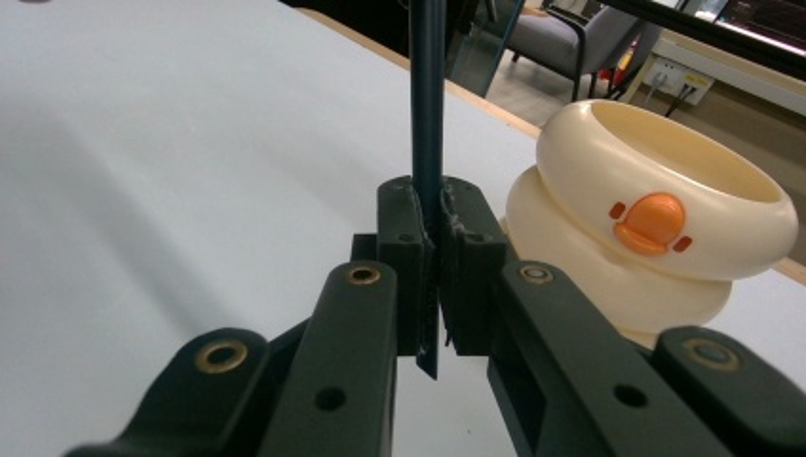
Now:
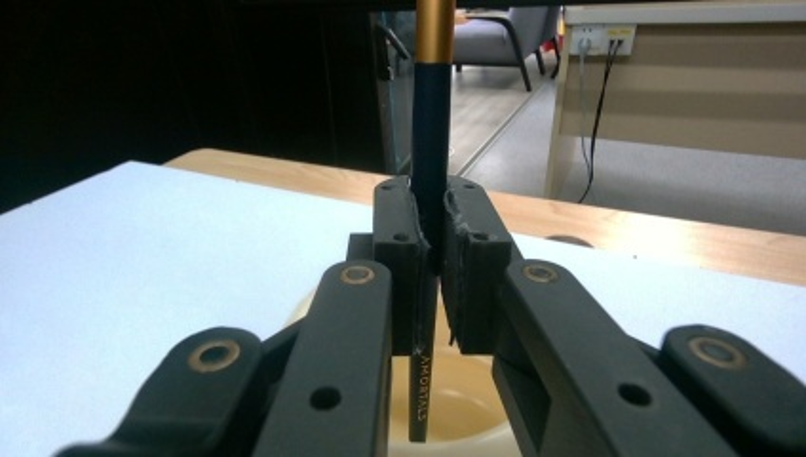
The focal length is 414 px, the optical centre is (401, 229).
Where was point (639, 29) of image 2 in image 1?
[714, 85]
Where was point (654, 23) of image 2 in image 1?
[731, 86]
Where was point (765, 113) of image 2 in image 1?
hidden
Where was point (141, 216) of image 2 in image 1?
[277, 38]
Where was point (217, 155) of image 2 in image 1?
[330, 22]
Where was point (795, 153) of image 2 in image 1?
[791, 251]
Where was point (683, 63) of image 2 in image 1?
[737, 133]
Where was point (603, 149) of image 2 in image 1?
hidden
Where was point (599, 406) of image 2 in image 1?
on the gripper
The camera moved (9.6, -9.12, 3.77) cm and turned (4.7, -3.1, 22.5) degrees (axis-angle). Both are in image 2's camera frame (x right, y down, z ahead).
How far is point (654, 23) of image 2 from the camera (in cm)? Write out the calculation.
Match in image 1: (731, 86)
Lens distortion: small
With the camera's turn undone = (731, 86) rotated by (-4.7, 3.1, -22.5) degrees = (680, -1)
Parallax in x = 680 − 654 = 26 px
Pixels from centre = 680 − 401 = 279 px
Depth = (focal length × move right − pixels from centre × move ahead) ÷ parallax = (414 × 9.6 − 279 × 3.77) ÷ 26 = (3974.4 − 1051.83) ÷ 26 = 2922.57 ÷ 26 = 112.4 cm
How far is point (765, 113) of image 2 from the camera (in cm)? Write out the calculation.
Match in image 1: hidden, so can't triangulate
Depth ≈ 112.6 cm
